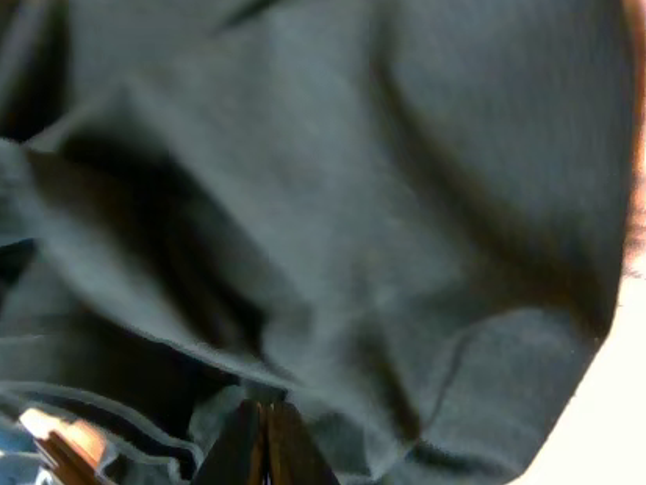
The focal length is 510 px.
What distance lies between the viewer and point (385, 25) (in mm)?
117

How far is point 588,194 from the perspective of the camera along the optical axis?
0.390ft

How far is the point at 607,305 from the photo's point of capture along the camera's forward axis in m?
0.125

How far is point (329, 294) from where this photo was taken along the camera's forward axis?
0.136 m

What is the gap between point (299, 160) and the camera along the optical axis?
0.131 m

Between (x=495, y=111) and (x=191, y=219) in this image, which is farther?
(x=191, y=219)

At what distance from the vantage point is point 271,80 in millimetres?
130

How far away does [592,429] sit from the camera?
14.7 centimetres

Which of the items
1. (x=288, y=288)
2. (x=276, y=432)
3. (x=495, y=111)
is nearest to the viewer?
(x=276, y=432)

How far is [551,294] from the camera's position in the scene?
0.401 feet

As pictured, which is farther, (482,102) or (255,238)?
(255,238)

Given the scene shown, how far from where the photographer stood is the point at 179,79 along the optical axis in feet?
0.454

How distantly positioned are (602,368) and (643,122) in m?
0.063

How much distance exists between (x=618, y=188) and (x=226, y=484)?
0.103m

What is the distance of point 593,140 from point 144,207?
11.6cm

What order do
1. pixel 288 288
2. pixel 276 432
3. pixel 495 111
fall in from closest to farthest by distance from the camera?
pixel 276 432 → pixel 495 111 → pixel 288 288

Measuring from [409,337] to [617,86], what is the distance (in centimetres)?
7.1

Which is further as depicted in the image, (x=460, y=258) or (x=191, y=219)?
(x=191, y=219)

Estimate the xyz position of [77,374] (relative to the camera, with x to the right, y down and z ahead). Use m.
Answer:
(-0.074, 0.040, 0.145)

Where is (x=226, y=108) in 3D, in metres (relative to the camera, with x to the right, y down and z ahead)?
(-0.027, -0.036, 0.136)

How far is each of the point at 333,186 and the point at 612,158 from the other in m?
0.061

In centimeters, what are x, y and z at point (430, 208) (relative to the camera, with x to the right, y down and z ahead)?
(2.5, -0.8, 12.2)

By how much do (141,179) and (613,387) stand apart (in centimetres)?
14.3
